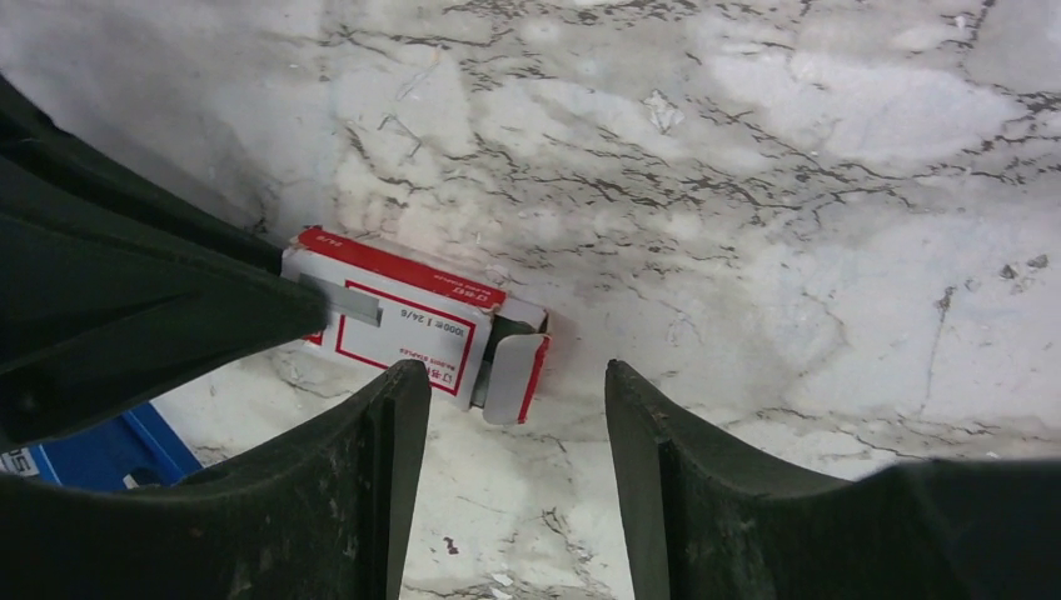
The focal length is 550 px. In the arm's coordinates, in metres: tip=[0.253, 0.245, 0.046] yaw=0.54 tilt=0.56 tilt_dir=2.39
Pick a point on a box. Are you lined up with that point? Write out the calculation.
Box: pixel (414, 311)
Spot straight below the gripper: (525, 347)
Gap right in the image ≈ -0.034 m
Gap up in the image ≈ 0.010 m
Image right, in the arm's axes = (cos(yaw), sin(yaw)) = (cos(0.54), sin(0.54)) = (0.858, 0.514)
Image up, in the arm's axes = (-sin(yaw), cos(yaw)) = (-0.514, 0.858)
Move = gap right × image right + gap up × image up = -0.034 × (0.858, 0.514) + 0.010 × (-0.514, 0.858) = (-0.034, -0.009) m
Target = tip + move = (0.253, 0.245) + (-0.034, -0.009) = (0.219, 0.236) m
Length of the move = √((-0.034)² + (-0.009)²) = 0.035 m
Lined up (within 0.02 m)? 0.035 ≥ 0.02, so no
